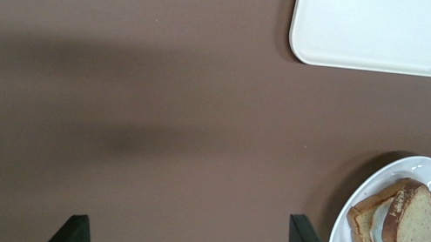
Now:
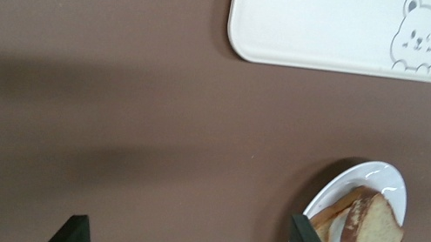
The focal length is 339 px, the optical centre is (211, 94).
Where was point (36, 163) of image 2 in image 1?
[133, 144]
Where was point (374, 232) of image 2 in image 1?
[417, 221]
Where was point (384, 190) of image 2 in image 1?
[429, 183]
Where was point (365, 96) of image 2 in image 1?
[414, 94]
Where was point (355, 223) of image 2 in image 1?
[398, 211]
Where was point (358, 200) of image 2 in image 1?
[402, 191]
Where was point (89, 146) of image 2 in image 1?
[173, 133]
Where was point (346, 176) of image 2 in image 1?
[392, 168]
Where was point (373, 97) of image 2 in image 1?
[423, 95]
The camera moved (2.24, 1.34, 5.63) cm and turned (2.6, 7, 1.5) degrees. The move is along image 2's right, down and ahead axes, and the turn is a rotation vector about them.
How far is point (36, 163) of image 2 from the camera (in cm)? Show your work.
Same point in image 1: (133, 144)
Lens distortion: small
With the camera's turn undone = (133, 144) rotated by (-2.6, -7, -1.5) degrees = (89, 165)
Shift in x = 89 - 36 = 53 px
Pixels from centre = 89 - 211 = -122 px
Depth = (focal length * move right - pixels from centre * move ahead) / shift = (339 * 2.24 - (-122) * 5.63) / 53 = (759.36 - (-686.86)) / 53 = 1446.22 / 53 = 27.3 cm
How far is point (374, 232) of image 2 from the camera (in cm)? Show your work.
Same point in image 1: (417, 221)
Lens distortion: small
With the camera's turn undone = (417, 221) rotated by (-2.6, -7, -1.5) degrees = (370, 225)
Shift in y = 225 - 232 = -7 px, too small to triangulate
Depth by eye ≈ 41.0 cm
